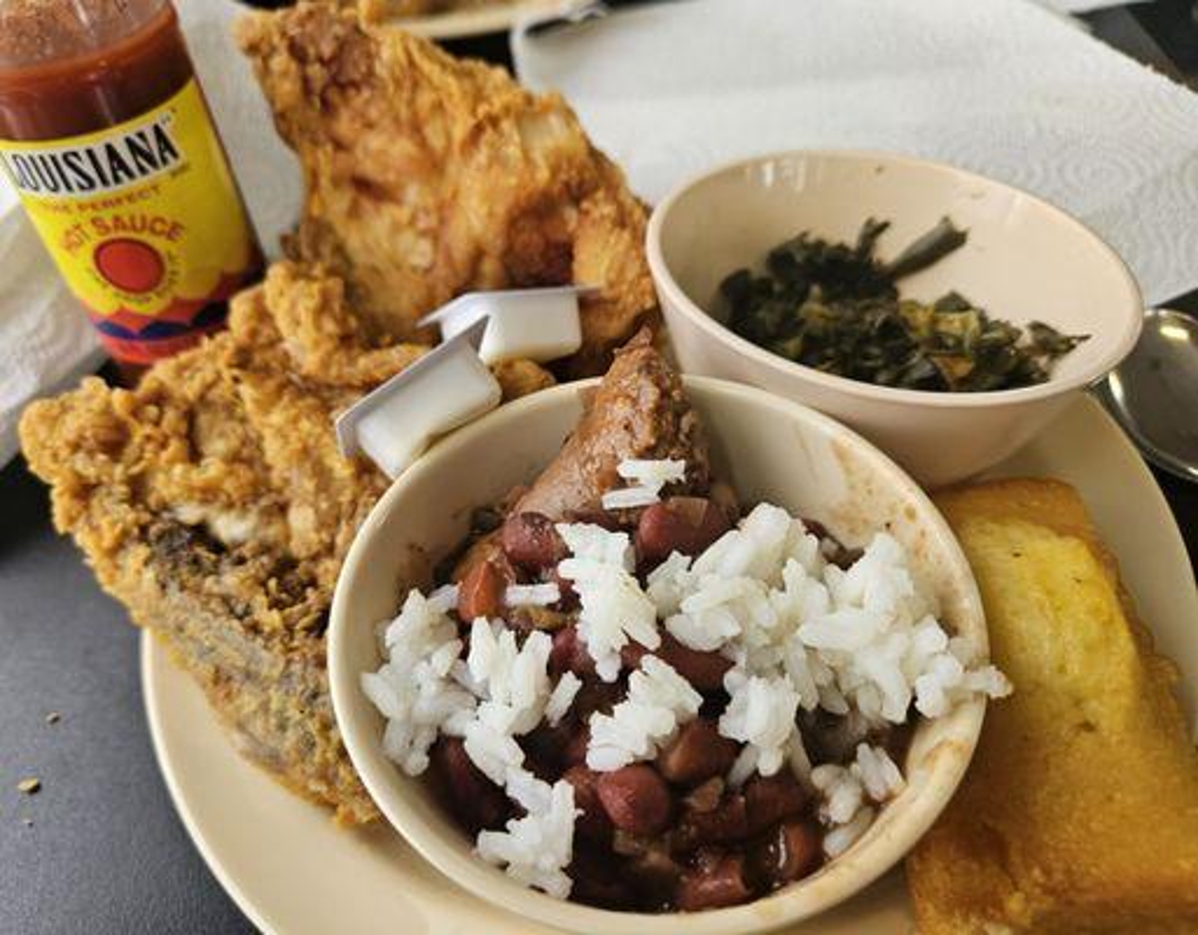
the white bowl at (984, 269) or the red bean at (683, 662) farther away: The white bowl
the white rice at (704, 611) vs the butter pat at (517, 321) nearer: The white rice
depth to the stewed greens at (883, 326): 15.3 inches
